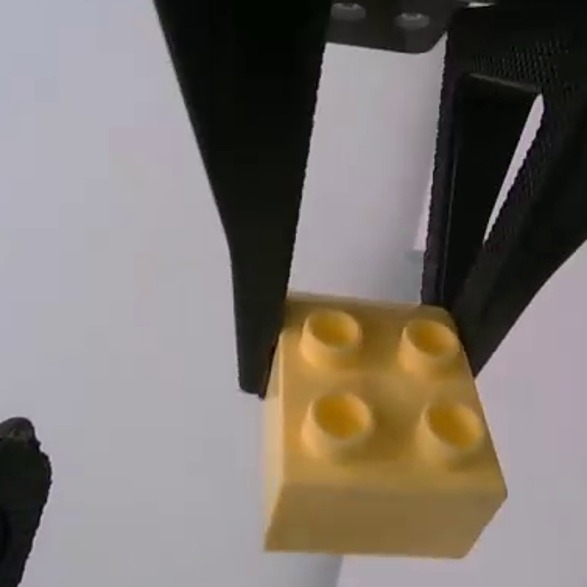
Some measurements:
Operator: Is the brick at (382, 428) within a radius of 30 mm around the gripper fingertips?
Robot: yes
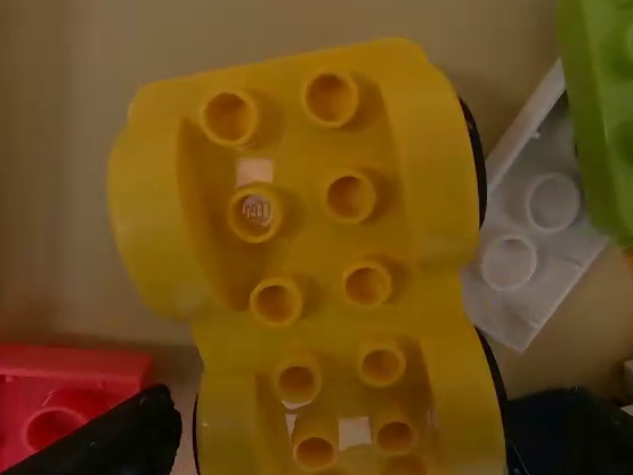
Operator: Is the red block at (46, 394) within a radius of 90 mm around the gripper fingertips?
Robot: yes
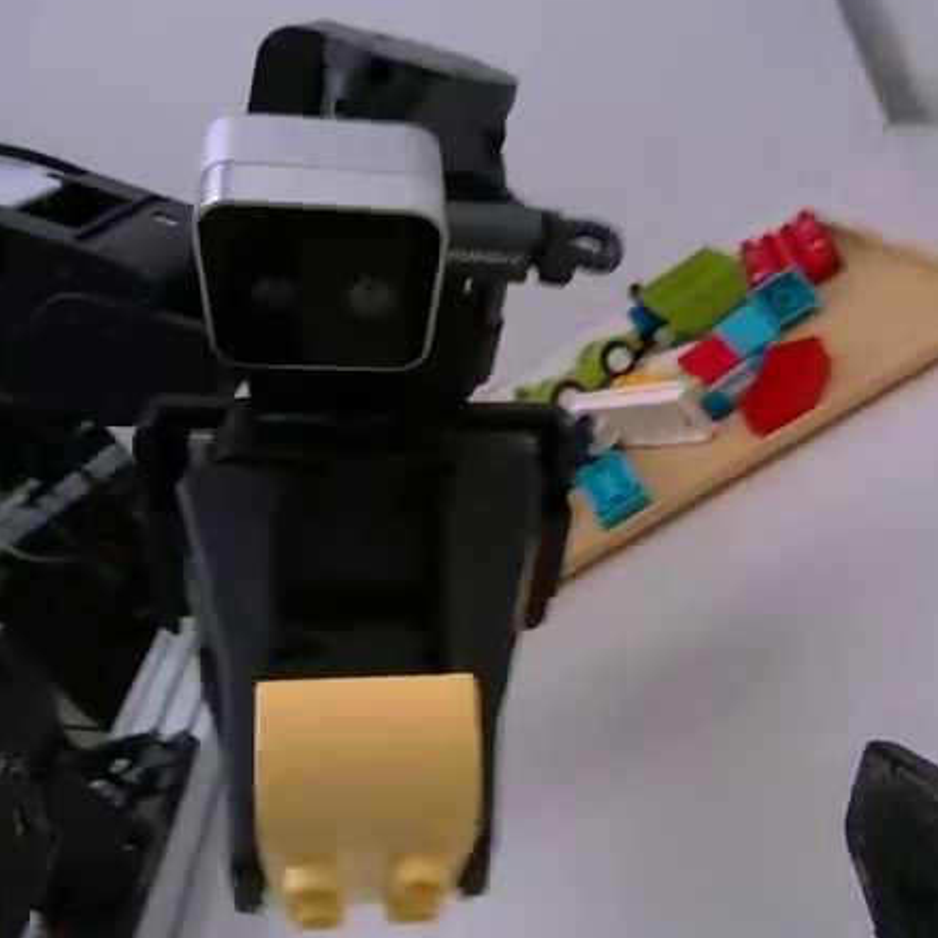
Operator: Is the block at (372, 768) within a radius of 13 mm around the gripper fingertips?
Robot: no
